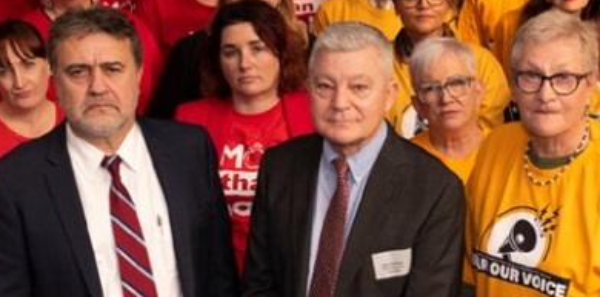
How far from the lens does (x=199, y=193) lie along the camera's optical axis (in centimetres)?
300

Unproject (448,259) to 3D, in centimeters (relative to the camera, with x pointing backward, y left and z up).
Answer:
(-279, -34, -25)

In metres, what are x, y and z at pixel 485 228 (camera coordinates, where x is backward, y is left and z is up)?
(-2.88, -0.44, -0.19)

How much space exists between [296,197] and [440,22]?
1.43m

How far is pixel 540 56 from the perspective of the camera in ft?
8.90

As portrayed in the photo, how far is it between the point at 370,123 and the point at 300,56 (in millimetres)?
859

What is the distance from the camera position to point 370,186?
278cm

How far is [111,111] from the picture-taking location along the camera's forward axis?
288cm

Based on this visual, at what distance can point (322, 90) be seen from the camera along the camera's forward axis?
2.82 m

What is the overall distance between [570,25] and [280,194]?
783 mm

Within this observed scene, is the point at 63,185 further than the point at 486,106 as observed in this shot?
No

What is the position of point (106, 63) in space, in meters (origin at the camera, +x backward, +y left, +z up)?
(-2.90, 0.45, 0.20)

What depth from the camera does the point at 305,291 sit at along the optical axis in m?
2.85

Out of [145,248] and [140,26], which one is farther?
[140,26]

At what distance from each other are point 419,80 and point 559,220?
76 cm

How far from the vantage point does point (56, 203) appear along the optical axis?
2851 mm

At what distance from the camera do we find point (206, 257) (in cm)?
303

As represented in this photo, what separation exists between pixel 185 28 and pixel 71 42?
6.18ft

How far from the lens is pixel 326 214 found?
284 centimetres

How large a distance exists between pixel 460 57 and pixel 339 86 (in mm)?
647
